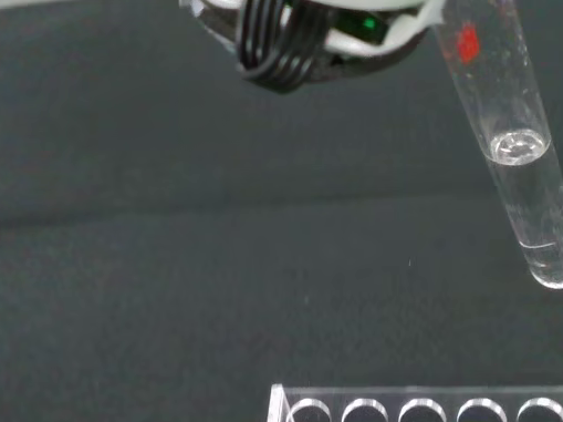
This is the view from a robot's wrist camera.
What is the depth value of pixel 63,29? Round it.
Around 0.71 m

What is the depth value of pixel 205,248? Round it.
Around 0.47 m

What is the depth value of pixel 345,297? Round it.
Around 0.42 m

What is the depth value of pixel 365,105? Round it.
Around 0.54 m

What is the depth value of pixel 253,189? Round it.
Around 0.50 m

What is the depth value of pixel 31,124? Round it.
Around 0.60 m

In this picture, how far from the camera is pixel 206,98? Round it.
Around 0.59 m

